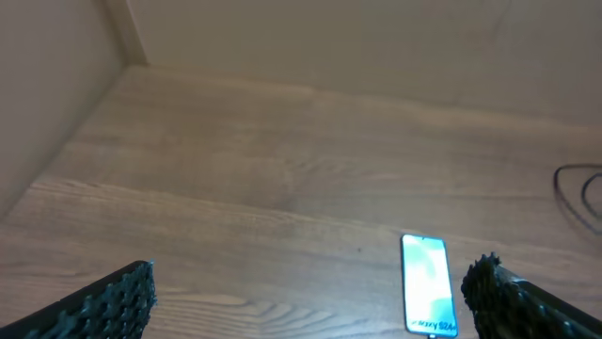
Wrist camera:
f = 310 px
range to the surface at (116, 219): 0.541 meters
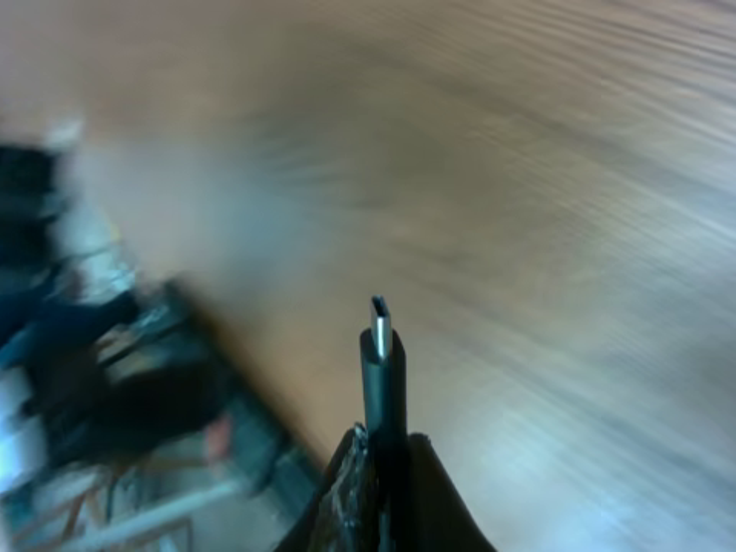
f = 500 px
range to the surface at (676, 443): 0.213 meters
